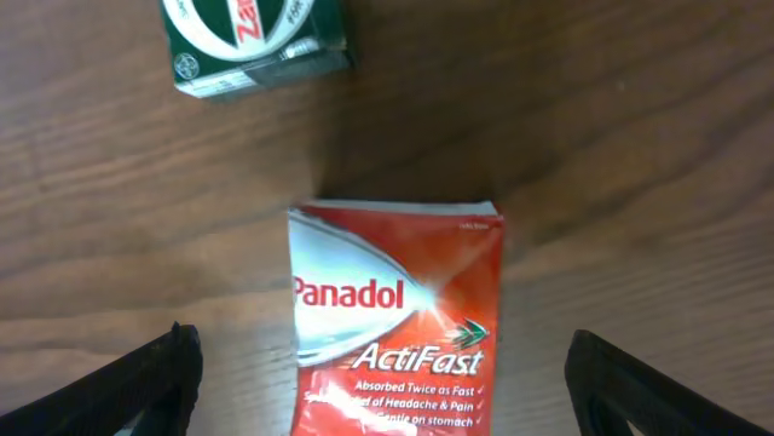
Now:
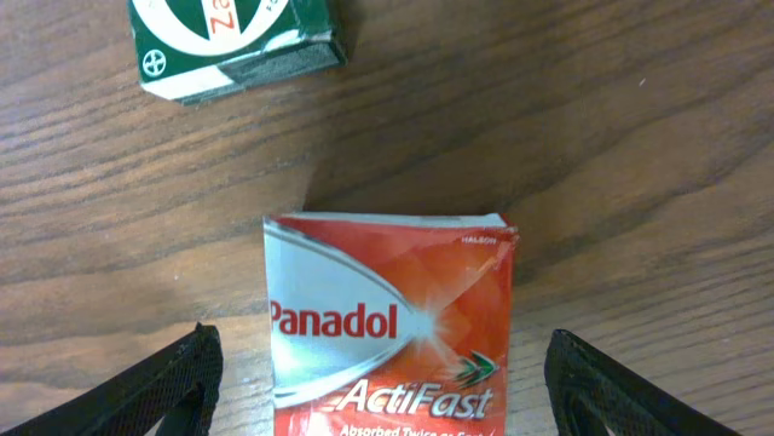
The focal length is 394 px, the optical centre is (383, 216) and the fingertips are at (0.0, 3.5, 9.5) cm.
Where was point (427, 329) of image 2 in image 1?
[429, 301]
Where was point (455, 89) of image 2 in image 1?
[453, 91]
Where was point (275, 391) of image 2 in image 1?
[298, 353]
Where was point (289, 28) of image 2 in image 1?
[309, 38]
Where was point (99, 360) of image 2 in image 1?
[134, 331]
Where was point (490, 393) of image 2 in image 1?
[481, 353]
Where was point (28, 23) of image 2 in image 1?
[64, 25]
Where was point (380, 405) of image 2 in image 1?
[388, 364]
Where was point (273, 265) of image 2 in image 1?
[297, 247]
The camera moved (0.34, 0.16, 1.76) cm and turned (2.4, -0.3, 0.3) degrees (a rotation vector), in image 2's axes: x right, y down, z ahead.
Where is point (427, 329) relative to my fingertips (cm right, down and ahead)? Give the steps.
Same point in image 1: (429, 301)
Lens distortion: small
Without the rotation = (429, 301) rotated by (-2.4, 0.3, -0.3) degrees = (432, 318)
Disparity in y = 318 - 329 = -11 px
Pixels from centre = 318 - 216 = 102 px
Depth = (focal length · move down - pixels from centre · move ahead) / disparity = (394 · 0.16 - 102 · 1.76) / (-11) = (63.04 - 179.52) / (-11) = -116.48 / (-11) = 10.6 cm
Right of the camera = (x - centre x) · depth / focal length = (427 - 383) · 10.6 / 394 = 1.2 cm
Down from the camera = (y - centre y) · depth / focal length = (329 - 216) · 10.6 / 394 = 3.0 cm
From the fingertips = (right, down, depth) - fingertips = (1.2, 3.0, 10.6) - (0.0, 3.5, 9.5) = (1.2, -0.5, 1.1) cm
If I closed now, would that point be between the fingertips? maybe
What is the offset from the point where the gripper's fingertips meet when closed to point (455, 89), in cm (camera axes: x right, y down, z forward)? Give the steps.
Same point in image 1: (453, 91)
Lens distortion: small
Without the rotation = (453, 91) rotated by (-2.4, 0.3, -0.3) degrees = (454, 108)
Disparity in y = 108 - 89 = 19 px
Pixels from centre = 108 - 216 = -108 px
Depth = (focal length · move down - pixels from centre · move ahead) / disparity = (394 · 0.16 - (-108) · 1.76) / 19 = (63.04 - (-190.08)) / 19 = 253.12 / 19 = 13.3 cm
Right of the camera = (x - centre x) · depth / focal length = (455 - 383) · 13.3 / 394 = 2.4 cm
Down from the camera = (y - centre y) · depth / focal length = (89 - 216) · 13.3 / 394 = -4.3 cm
From the fingertips = (right, down, depth) - fingertips = (2.4, -4.3, 13.3) - (0.0, 3.5, 9.5) = (2.4, -7.8, 3.8) cm
If I closed now, would that point be between the fingertips? no
